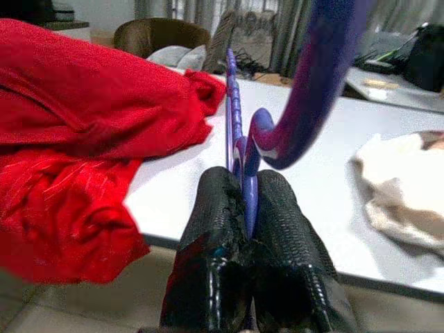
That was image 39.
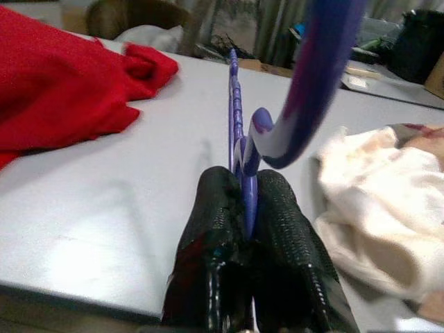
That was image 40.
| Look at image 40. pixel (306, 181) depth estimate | 34.3 cm |
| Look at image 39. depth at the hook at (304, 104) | 5.1 cm |
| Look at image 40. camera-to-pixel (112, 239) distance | 21.9 cm |
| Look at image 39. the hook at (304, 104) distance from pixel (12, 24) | 40.3 cm |
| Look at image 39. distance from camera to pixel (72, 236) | 24.8 cm |
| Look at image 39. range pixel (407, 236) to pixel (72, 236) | 32.6 cm |
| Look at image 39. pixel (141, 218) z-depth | 29.1 cm |
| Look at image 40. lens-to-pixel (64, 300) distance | 17.9 cm |
